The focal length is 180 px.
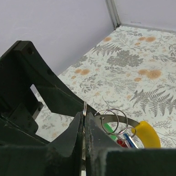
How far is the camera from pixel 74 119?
0.405ft

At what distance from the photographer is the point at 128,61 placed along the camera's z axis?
27.36 inches

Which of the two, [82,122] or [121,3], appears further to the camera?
[121,3]

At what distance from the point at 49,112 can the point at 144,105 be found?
1.103 feet

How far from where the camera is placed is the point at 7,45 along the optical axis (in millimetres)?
707

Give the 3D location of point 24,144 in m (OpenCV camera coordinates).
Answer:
(-0.056, 0.050, 0.154)

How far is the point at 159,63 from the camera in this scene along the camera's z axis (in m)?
0.621

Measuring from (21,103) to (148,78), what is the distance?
0.482 meters

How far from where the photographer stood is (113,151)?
0.034m

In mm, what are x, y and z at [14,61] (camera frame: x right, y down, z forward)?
(-76, -27, 184)

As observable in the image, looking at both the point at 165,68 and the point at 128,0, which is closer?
the point at 165,68

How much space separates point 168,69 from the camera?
0.588 meters

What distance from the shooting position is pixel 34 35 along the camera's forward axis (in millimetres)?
755

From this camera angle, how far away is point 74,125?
0.363 ft

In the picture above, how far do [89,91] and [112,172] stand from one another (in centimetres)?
62.5

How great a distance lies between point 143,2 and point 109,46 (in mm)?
231

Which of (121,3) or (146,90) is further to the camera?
(121,3)

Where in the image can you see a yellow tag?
(145,134)
